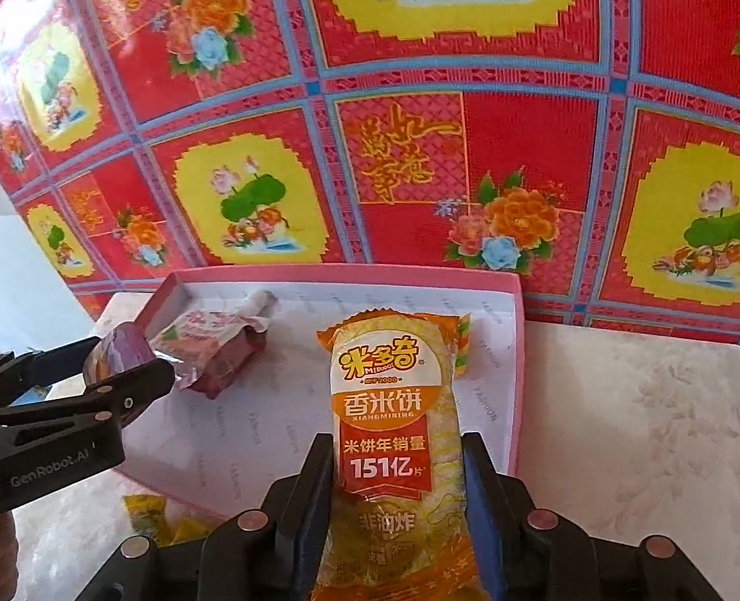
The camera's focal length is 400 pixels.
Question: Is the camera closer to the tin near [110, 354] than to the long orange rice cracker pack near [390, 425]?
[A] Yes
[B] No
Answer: B

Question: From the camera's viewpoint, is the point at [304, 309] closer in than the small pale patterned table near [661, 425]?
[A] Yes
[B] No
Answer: B

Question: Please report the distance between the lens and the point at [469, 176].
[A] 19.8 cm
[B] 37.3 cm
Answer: A

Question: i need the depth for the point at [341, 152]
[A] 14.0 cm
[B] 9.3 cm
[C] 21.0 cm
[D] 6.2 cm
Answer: C

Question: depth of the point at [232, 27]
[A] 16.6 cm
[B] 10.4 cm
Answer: A

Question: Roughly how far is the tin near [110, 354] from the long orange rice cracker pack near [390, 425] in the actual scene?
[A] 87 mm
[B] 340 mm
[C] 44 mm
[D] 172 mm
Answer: D

